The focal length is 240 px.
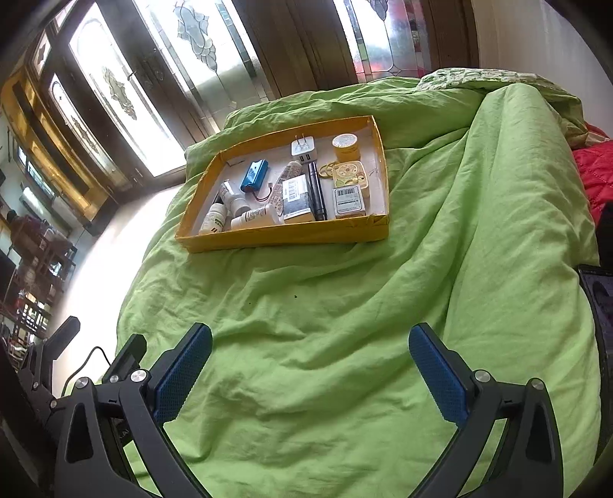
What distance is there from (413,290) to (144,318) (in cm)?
36.9

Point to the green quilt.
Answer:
[383,307]

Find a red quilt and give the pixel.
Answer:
[594, 176]

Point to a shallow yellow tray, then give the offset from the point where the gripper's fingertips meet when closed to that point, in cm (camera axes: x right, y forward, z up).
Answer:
(284, 236), offset (-3.0, 14.7, 6.3)

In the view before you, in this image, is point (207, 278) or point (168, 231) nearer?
point (207, 278)

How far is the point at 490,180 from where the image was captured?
0.593 feet

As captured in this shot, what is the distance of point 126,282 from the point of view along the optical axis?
4.092 feet

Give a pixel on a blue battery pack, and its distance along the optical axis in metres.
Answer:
(253, 176), 0.368 metres

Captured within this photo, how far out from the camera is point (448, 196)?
0.773 ft

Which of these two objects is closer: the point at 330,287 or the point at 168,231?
the point at 330,287

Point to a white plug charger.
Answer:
(303, 152)

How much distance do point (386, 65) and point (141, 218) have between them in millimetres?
2022

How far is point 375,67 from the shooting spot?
74.8 centimetres

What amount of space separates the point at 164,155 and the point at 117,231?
3.169ft

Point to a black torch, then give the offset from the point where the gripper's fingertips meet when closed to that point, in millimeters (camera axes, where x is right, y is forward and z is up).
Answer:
(317, 195), offset (10, 177, 121)

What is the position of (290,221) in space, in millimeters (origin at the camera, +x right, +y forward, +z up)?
(-21, 277, 44)

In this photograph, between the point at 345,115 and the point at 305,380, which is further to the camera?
the point at 345,115

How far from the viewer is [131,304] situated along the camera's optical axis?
1.023 feet

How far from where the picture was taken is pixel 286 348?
0.782 feet

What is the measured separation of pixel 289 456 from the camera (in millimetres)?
162

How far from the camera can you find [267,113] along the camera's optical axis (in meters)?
0.53

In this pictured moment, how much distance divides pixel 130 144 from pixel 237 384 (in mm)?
2006

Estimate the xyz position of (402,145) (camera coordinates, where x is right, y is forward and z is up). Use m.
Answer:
(0.151, 0.328, 0.183)
